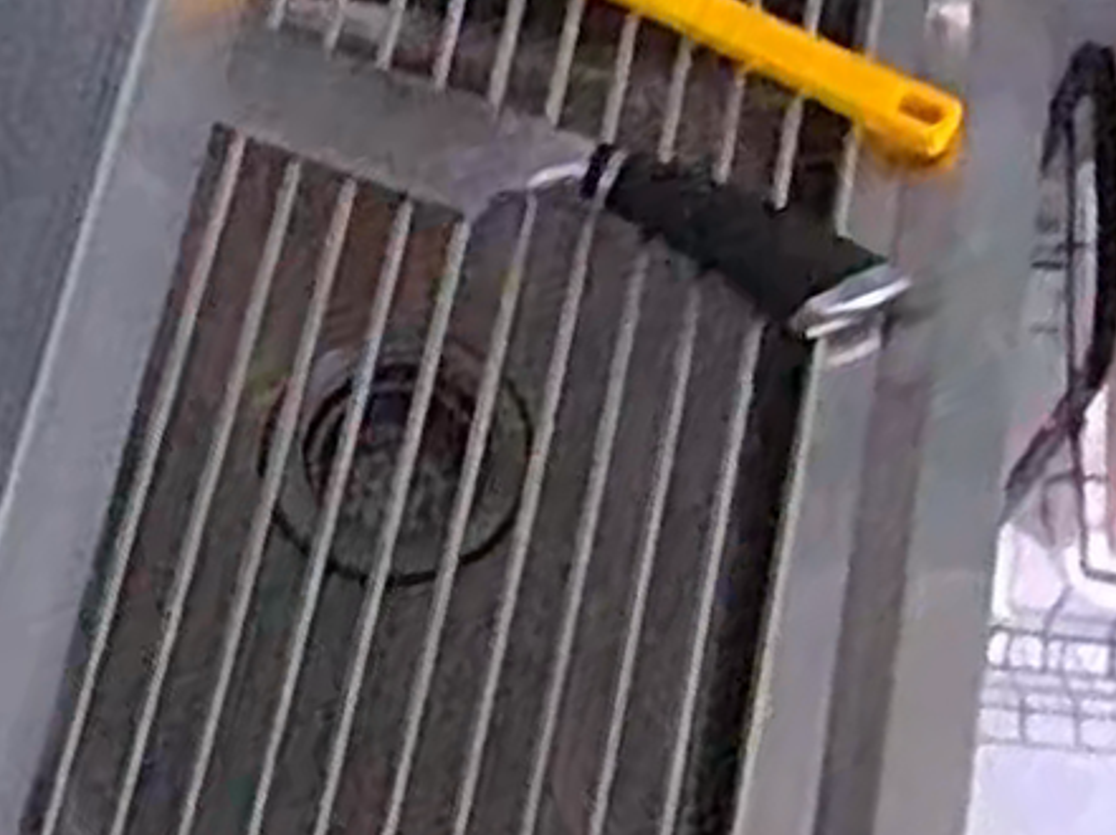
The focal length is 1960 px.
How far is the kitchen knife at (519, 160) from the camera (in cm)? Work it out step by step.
Edge pixels: (222, 64), (902, 308)
Physical span across the line of sight ≈ 24.0 cm
Apparent span = √((902 − 222)² + (308 − 64)²) = 722 px
Distance = focal length × physical span ÷ apparent span = 1960 × 24.0 ÷ 722 = 65.2 cm
